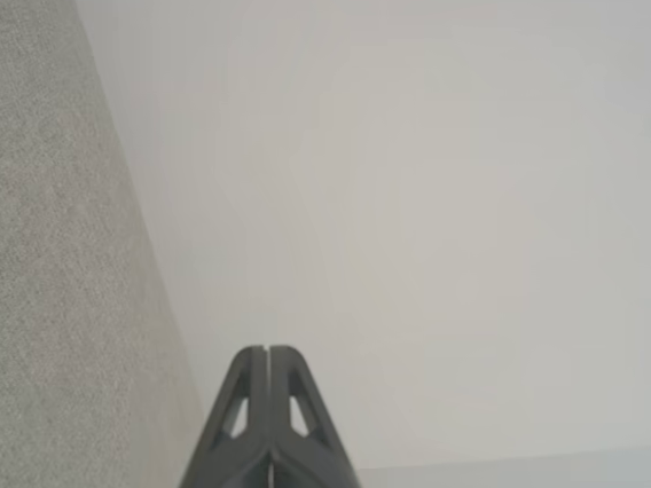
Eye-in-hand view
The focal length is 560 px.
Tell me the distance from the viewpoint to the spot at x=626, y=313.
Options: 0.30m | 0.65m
0.65m
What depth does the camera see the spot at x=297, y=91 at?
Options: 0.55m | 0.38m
0.55m
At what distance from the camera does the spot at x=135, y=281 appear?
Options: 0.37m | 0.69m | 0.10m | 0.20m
0.37m
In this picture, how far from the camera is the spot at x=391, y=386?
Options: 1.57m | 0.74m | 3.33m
0.74m
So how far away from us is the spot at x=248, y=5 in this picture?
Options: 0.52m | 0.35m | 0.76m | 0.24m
0.52m
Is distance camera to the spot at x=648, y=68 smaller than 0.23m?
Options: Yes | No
No
